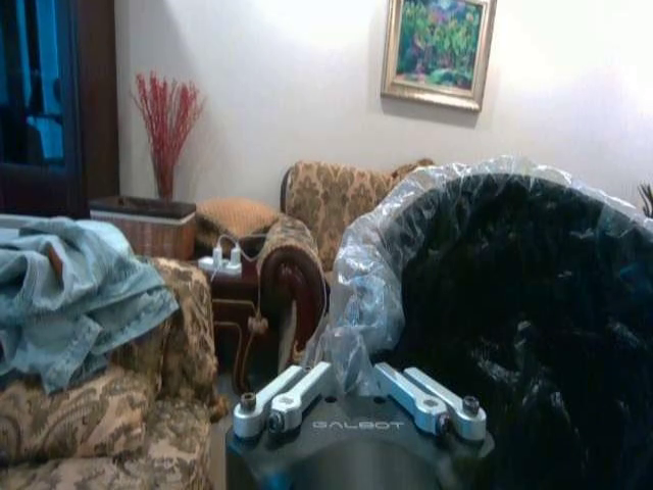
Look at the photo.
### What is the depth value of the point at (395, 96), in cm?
The depth is 244.1 cm.

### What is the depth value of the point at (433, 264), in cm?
The depth is 21.5 cm.

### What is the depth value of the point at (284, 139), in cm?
The depth is 239.2 cm.

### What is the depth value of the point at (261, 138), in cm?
The depth is 236.7 cm.

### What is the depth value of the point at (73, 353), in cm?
The depth is 78.2 cm.

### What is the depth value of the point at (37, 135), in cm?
The depth is 183.0 cm.

